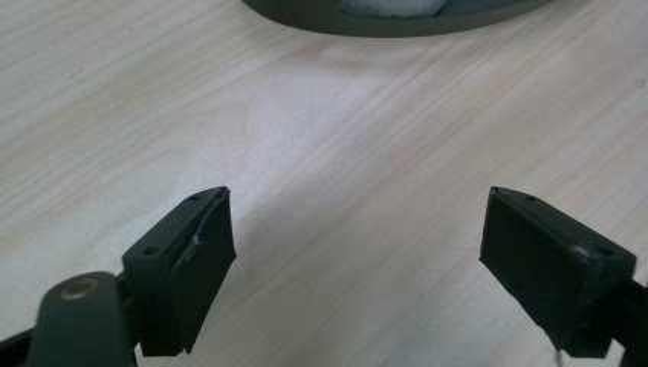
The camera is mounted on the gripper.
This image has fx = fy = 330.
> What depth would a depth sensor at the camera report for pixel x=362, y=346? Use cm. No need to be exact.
14
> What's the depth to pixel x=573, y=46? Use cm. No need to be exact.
17
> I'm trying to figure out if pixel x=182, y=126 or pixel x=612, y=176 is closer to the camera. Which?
pixel x=182, y=126
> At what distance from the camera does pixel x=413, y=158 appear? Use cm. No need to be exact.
15
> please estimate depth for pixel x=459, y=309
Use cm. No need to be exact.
14
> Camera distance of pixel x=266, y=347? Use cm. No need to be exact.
13
